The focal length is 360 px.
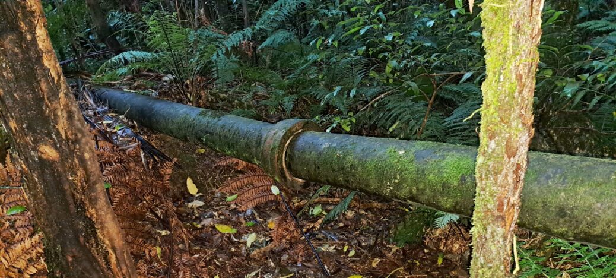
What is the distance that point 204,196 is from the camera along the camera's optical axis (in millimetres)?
3459

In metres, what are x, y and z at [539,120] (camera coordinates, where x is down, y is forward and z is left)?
(-0.15, 3.02, -1.95)

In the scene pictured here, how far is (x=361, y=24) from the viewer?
3369mm

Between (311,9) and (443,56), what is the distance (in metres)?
2.93

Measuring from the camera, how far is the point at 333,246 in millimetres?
3035

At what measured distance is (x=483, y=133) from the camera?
1107 millimetres

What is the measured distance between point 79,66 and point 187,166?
11.6 ft

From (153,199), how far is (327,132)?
1.57 m

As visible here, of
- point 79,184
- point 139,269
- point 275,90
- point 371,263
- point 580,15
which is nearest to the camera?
point 79,184

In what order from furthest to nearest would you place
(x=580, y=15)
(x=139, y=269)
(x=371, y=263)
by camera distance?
(x=580, y=15), (x=371, y=263), (x=139, y=269)

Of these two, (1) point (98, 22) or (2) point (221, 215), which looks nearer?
(2) point (221, 215)

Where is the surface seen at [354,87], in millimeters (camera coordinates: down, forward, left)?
(-470, 3273, -427)

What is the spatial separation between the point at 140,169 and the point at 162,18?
189 cm

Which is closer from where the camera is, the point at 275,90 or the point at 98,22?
the point at 275,90

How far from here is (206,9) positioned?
734cm

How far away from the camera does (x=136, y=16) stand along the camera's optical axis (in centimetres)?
433

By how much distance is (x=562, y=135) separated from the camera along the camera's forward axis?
2941mm

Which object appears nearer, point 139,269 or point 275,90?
point 139,269

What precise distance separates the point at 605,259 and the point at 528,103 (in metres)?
1.87

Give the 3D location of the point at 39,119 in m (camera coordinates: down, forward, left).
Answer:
(-0.08, 1.50, 1.13)

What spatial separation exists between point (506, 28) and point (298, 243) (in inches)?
95.5

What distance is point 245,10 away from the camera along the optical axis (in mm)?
5617

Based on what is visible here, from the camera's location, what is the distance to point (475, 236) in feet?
4.04
